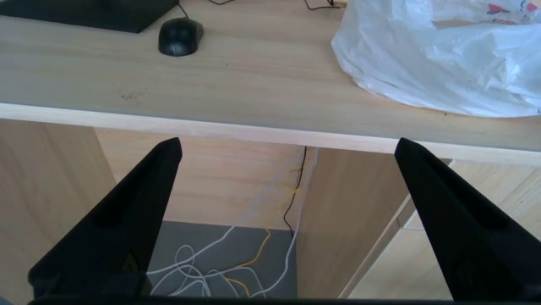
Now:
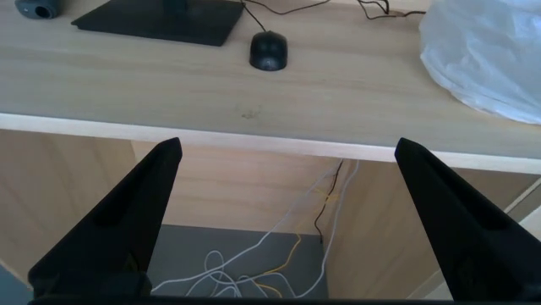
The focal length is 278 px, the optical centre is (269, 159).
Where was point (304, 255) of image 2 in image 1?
[275, 250]
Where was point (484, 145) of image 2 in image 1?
[363, 126]
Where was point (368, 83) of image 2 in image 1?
[273, 68]
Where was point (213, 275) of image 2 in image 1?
[182, 269]
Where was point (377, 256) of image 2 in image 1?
[328, 249]
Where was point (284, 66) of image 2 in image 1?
[193, 52]
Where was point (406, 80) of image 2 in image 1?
[315, 66]
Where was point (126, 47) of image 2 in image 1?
[39, 33]
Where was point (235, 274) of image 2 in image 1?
[204, 268]
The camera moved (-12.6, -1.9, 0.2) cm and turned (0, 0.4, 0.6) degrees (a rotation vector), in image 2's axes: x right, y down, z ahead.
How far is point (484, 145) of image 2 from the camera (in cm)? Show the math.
Same point in image 1: (363, 126)
Lens distortion: small
Without the rotation = (363, 126) rotated by (0, -0.4, -0.6) degrees = (360, 125)
Disparity in x = 360 − 484 = -124 px
Pixels from centre = 360 − 269 = 91 px
Depth = (focal length × move right − pixels from centre × move ahead) ÷ disparity = (278 × (-12.6) − 91 × 0.2) ÷ (-124) = (-3502.8 − 18.2) ÷ (-124) = -3521 ÷ (-124) = 28.4 cm
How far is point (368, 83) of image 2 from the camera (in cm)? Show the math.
Same point in image 1: (273, 68)
Lens distortion: small
Without the rotation = (273, 68) rotated by (0, -0.4, -0.6) degrees = (270, 68)
Disparity in x = 270 − 368 = -98 px
Pixels from centre = 270 − 269 = 1 px
Depth = (focal length × move right − pixels from centre × move ahead) ÷ disparity = (278 × (-12.6) − 1 × 0.2) ÷ (-98) = (-3502.8 − 0.2) ÷ (-98) = -3503 ÷ (-98) = 35.7 cm
